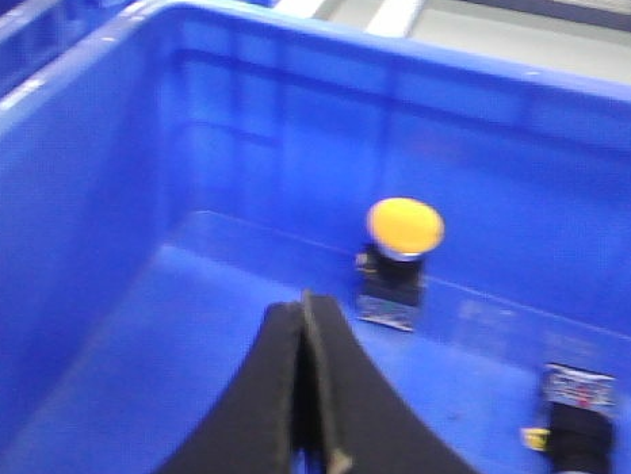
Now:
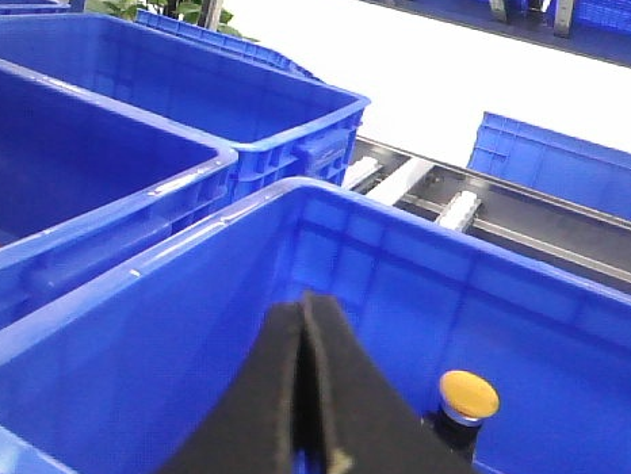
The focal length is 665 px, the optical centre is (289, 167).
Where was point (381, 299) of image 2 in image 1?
[295, 128]
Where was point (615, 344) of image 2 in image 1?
[576, 141]
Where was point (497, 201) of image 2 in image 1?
out of view
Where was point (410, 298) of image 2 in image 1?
[329, 122]
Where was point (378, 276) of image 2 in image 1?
[287, 102]
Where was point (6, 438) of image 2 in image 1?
out of view
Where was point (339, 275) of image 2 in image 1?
[242, 107]
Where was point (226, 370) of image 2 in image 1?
[128, 242]
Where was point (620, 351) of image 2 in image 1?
[583, 148]
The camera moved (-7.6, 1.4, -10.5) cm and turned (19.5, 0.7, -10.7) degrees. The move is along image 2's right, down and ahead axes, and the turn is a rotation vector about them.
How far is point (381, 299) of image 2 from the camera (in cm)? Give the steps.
In image 1: (295, 128)
Lens distortion: small
Without the rotation = (295, 128) rotated by (-19.5, -0.7, 10.7) degrees = (273, 359)
Parallax in x = 273 - 381 = -108 px
Pixels from centre = 273 - 289 = -16 px
Depth = (focal length × move right - pixels from centre × move ahead) / parallax = (665 × (-7.6) - (-16) × (-10.5)) / (-108) = (-5054 - 168) / (-108) = -5222 / (-108) = 48.4 cm
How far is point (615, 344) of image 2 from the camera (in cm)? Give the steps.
In image 1: (576, 141)
Lens distortion: small
Without the rotation = (576, 141) rotated by (-19.5, -0.7, 10.7) degrees = (561, 430)
Parallax in y = 430 - 344 = 86 px
Pixels from centre = 430 - 167 = 263 px
Depth = (focal length × move down - pixels from centre × move ahead) / parallax = (665 × 1.4 - 263 × (-10.5)) / 86 = (931 - (-2761.5)) / 86 = 3692.5 / 86 = 42.9 cm
